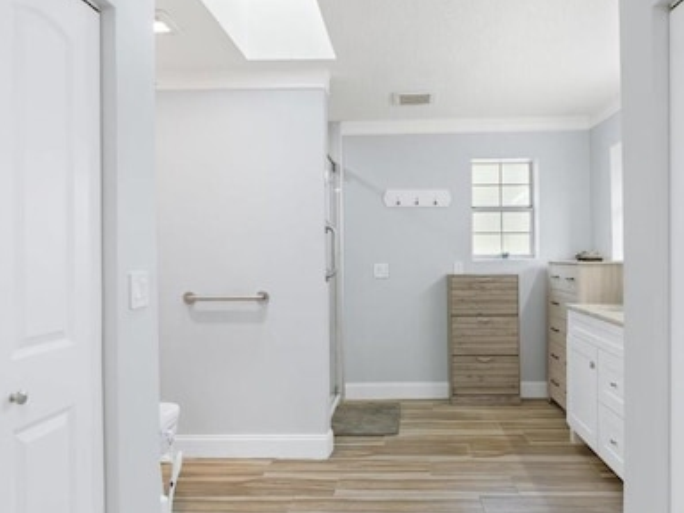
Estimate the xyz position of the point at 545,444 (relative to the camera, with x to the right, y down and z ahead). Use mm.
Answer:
(1348, 1238, 3697)

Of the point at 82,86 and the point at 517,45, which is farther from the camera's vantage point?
the point at 517,45

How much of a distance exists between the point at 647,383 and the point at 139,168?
188 cm

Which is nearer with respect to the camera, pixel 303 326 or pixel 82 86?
pixel 82 86

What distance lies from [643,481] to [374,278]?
10.9 ft

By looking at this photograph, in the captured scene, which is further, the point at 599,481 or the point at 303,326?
the point at 303,326

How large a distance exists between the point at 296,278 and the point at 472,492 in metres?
1.60

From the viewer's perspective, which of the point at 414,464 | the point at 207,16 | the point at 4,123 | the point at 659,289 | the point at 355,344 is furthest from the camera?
the point at 355,344

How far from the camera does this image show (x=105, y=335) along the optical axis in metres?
1.89

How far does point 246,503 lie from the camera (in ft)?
9.81

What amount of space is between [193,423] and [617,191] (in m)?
3.51

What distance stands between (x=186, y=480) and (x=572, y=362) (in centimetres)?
248

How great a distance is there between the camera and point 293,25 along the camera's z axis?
3283mm

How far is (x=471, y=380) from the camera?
4.71 metres

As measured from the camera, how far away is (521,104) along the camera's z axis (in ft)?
14.3

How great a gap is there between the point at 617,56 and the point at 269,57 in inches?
78.4

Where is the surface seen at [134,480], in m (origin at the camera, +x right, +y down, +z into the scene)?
(-0.69, 0.76, 2.01)

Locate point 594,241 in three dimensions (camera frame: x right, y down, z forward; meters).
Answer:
(2.18, -0.13, 4.81)

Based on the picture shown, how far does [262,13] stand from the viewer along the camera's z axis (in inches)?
128

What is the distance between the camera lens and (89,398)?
5.94 ft

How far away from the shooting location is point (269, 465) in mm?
3510

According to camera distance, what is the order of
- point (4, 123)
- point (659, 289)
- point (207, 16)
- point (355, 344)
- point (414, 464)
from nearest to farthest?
point (4, 123), point (659, 289), point (207, 16), point (414, 464), point (355, 344)

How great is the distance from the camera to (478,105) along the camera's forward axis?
443 cm
